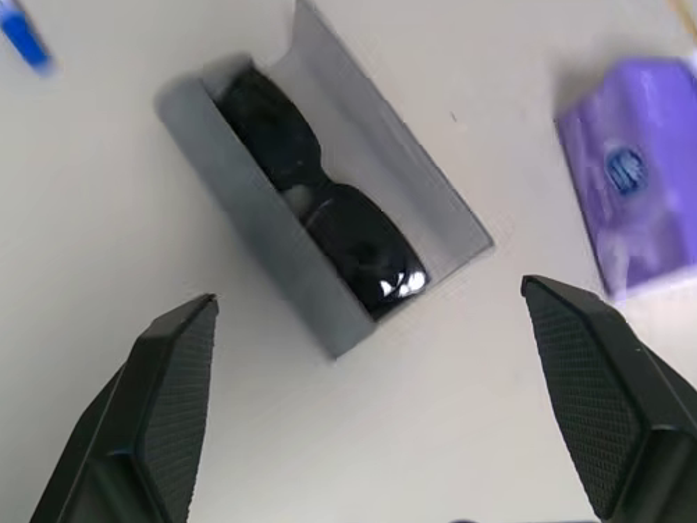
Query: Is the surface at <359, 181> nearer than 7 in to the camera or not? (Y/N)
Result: N
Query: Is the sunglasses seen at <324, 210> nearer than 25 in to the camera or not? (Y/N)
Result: Y
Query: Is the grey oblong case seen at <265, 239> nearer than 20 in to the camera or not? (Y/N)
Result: Y
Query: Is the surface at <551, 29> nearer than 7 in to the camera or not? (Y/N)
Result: N
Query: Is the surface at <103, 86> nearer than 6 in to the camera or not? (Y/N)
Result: N
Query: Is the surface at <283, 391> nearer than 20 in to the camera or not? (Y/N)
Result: Y
